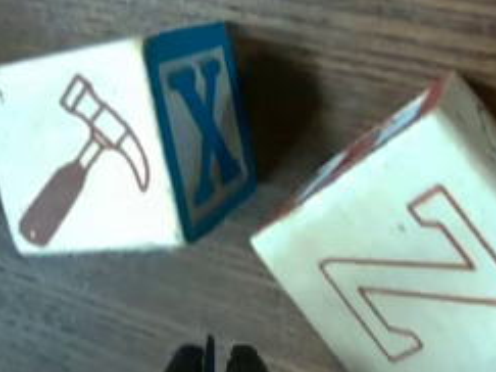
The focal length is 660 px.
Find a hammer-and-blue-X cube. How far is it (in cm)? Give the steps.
Location: (113, 115)
Endpoints: (98, 46), (140, 248)
Apparent span = √((140 - 98)² + (248 - 46)²) = 206 px
True span ≈ 2.8 cm
Depth = focal length × true span / apparent span = 660 × 2.8 / 206 = 9.0 cm
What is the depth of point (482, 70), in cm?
9.7
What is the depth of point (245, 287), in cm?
12.2
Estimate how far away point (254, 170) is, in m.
0.114
